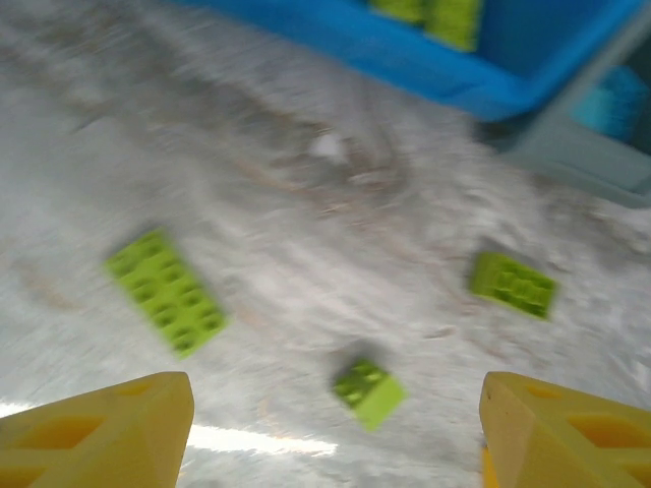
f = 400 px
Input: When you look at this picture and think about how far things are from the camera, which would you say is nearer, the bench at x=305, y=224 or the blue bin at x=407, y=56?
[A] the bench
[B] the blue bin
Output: [B]
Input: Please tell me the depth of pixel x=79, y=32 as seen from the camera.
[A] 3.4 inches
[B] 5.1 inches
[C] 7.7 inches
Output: [C]
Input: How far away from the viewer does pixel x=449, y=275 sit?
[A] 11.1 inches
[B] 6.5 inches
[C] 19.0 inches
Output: [A]
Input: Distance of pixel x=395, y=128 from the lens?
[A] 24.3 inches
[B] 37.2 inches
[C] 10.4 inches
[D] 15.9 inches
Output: [C]
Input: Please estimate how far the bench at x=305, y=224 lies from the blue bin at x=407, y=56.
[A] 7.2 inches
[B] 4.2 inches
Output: [B]
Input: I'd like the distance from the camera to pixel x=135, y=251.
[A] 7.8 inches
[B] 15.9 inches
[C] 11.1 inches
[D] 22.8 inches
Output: [A]
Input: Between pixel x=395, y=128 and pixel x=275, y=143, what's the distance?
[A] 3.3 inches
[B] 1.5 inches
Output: [A]
